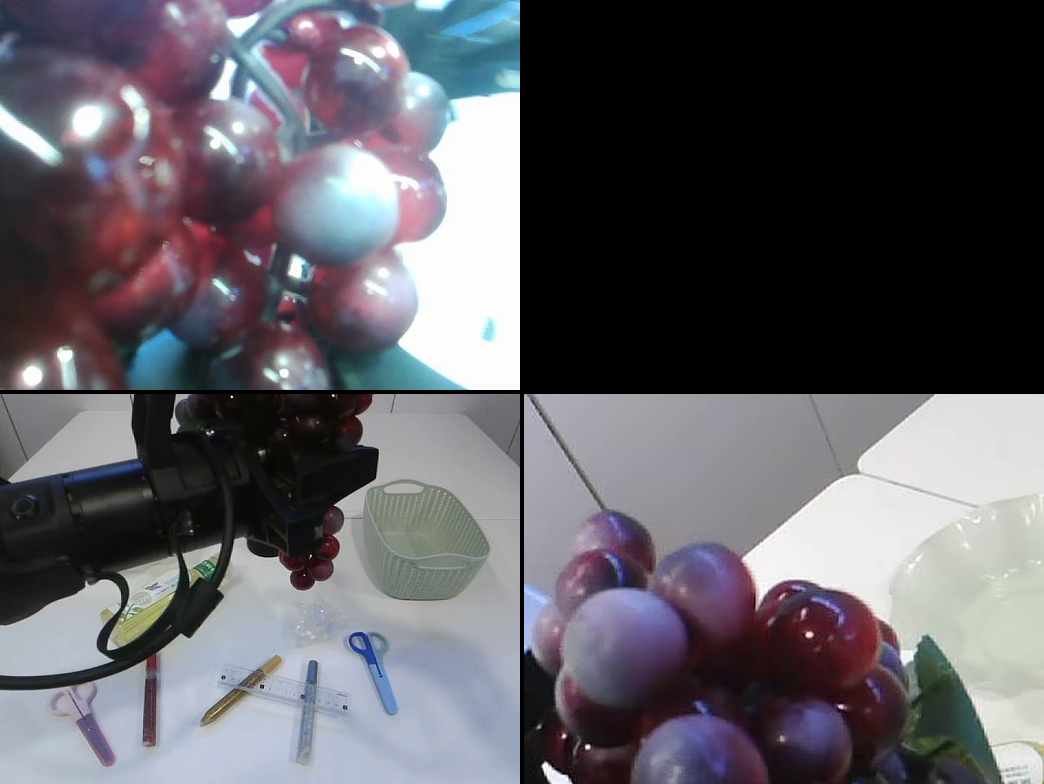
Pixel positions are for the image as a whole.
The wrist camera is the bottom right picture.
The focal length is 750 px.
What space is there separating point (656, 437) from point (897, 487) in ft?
1.66

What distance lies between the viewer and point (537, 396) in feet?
3.70

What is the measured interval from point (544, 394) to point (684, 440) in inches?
9.96

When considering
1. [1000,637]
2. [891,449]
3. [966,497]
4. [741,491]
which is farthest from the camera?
[741,491]

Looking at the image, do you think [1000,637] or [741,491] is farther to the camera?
[741,491]

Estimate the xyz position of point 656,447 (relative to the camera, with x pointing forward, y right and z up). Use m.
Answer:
(1.263, -0.214, 0.238)

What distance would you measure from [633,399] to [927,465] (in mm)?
529

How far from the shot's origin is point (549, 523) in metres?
1.20

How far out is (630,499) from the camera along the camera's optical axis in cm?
126.8

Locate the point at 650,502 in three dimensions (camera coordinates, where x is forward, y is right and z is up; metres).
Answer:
(1.289, -0.230, 0.150)

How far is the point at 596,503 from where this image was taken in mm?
1238

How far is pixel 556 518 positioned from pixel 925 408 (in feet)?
1.94

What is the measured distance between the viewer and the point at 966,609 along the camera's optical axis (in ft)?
2.30

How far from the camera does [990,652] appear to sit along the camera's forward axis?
0.66 m

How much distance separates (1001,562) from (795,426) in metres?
0.78

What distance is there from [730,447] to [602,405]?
0.25 m

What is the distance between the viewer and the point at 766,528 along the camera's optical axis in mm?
1449

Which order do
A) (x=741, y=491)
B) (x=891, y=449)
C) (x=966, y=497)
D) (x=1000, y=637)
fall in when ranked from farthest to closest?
1. (x=741, y=491)
2. (x=891, y=449)
3. (x=966, y=497)
4. (x=1000, y=637)

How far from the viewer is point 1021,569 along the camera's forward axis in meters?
0.71

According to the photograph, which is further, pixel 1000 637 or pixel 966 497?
pixel 966 497

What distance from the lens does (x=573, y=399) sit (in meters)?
1.16

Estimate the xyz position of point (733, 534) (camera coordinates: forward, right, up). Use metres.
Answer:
(1.410, -0.095, 0.102)
